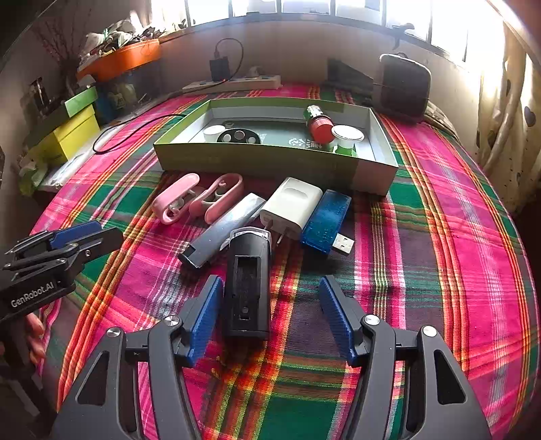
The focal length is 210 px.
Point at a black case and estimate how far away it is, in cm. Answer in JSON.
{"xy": [249, 284], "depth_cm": 10.7}
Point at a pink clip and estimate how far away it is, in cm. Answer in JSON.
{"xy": [176, 198], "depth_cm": 15.0}
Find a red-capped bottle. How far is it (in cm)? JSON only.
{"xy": [318, 127], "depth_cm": 20.8}
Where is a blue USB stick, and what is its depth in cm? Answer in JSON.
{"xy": [326, 218], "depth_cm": 13.9}
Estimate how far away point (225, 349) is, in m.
0.101
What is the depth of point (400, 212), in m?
0.159
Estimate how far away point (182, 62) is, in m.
0.453
